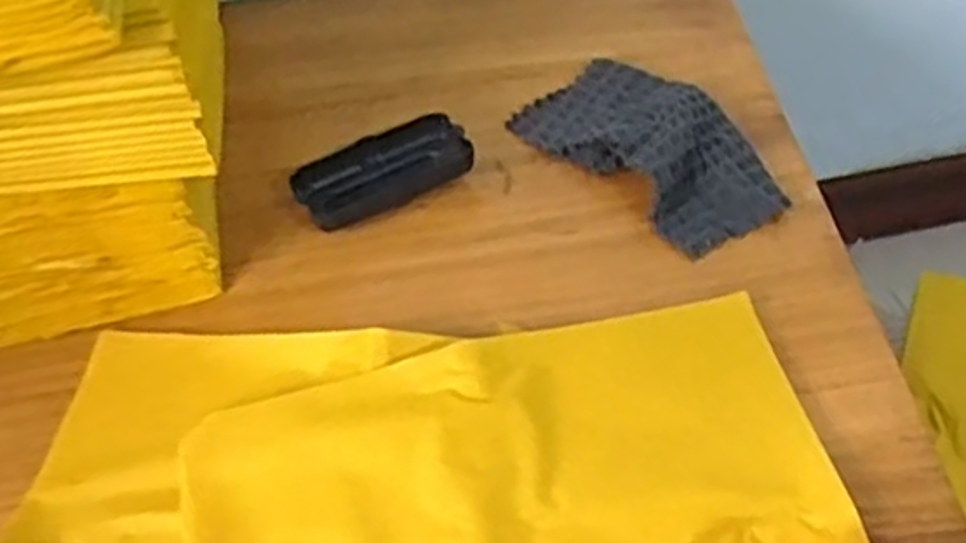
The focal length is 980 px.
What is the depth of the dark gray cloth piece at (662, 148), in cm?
64.0
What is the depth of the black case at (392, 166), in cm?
63.5
